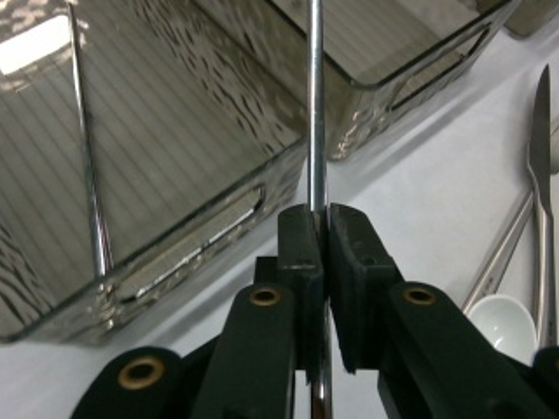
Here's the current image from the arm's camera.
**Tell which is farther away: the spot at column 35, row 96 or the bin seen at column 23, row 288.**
the spot at column 35, row 96

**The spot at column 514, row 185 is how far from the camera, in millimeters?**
255 mm

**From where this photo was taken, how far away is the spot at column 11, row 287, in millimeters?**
173 mm

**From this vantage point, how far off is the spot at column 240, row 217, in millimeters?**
191 mm

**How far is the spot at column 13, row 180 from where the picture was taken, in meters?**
0.235 m

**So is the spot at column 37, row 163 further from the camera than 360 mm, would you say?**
no

